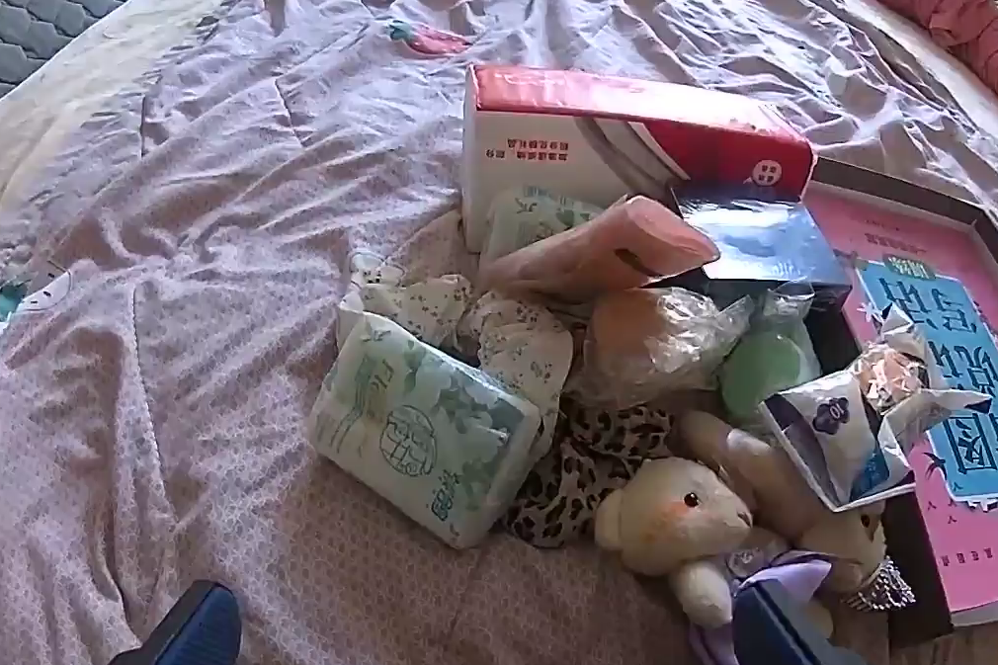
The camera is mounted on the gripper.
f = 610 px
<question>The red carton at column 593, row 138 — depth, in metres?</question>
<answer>Approximately 0.26 metres.</answer>
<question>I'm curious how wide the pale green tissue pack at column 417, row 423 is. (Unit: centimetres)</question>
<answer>Approximately 5 centimetres.</answer>
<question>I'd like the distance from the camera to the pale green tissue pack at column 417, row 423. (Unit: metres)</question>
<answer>Approximately 0.20 metres.</answer>
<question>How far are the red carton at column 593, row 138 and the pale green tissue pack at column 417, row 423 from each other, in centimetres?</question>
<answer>Approximately 16 centimetres.</answer>
